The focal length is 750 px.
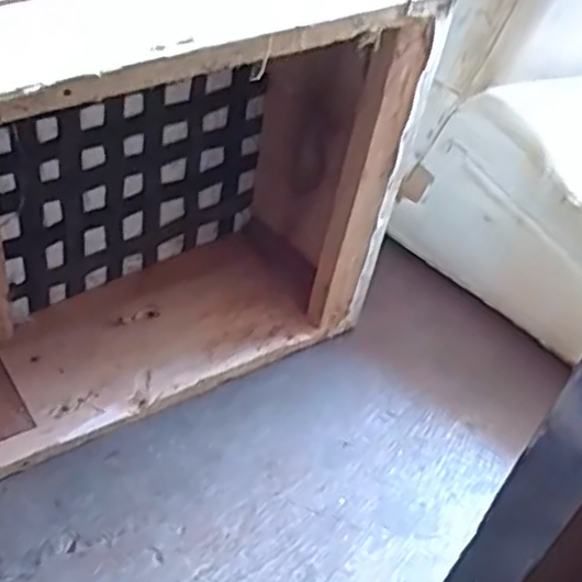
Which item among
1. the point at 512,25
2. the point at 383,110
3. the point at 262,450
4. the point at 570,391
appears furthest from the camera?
the point at 512,25

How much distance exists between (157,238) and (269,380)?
270 millimetres

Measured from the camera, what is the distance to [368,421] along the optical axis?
40.37 inches

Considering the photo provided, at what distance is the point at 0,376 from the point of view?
36.25 inches

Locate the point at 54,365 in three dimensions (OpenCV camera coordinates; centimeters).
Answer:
(-31.2, 9.9, 95.3)

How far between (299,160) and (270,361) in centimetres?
29.3

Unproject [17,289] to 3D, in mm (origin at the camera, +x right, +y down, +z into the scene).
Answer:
(-367, -2, 959)

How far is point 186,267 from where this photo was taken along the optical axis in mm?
1138

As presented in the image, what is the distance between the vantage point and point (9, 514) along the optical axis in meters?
0.819

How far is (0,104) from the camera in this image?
55.4 cm

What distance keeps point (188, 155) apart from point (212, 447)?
16.00 inches

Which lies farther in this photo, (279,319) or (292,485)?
(279,319)

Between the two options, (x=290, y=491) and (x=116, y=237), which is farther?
(x=116, y=237)

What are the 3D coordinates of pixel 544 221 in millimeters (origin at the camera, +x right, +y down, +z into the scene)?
(333, -94, 1084)

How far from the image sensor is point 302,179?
3.641 ft

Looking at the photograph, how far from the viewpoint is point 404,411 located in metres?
1.051

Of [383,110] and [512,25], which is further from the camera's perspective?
[512,25]

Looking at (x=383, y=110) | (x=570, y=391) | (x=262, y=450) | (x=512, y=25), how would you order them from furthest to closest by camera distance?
(x=512, y=25)
(x=262, y=450)
(x=383, y=110)
(x=570, y=391)

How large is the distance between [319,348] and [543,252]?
328 mm

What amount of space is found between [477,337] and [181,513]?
529 mm

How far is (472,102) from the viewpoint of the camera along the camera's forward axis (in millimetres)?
1122

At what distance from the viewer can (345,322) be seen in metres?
1.111

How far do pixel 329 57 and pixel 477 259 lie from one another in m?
0.401
